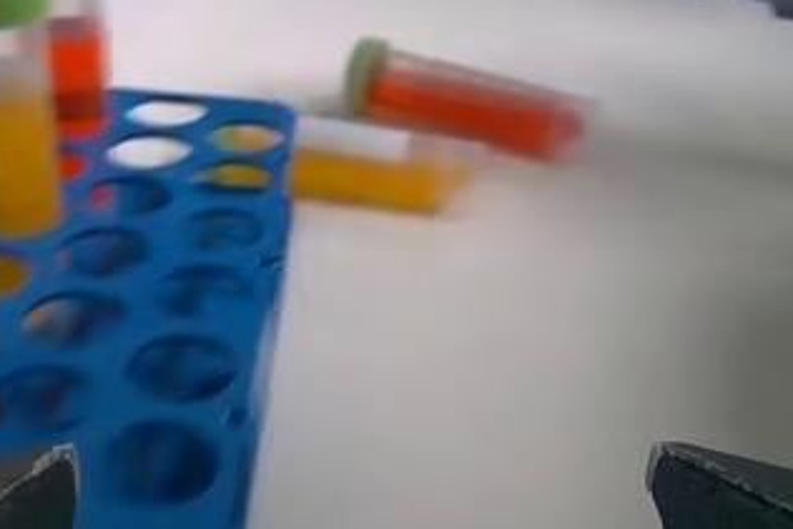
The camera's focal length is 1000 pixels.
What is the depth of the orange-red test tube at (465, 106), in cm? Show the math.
Real span: about 11.2 cm
Edge pixels: (348, 71), (577, 139)
Apparent span = sqrt((577 - 348)^2 + (139 - 71)^2) = 239 px
Depth = focal length * real span / apparent span = 1000 * 11.2 / 239 = 46.9 cm
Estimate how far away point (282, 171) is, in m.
0.343
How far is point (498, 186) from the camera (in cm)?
43.0
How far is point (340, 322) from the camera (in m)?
0.349
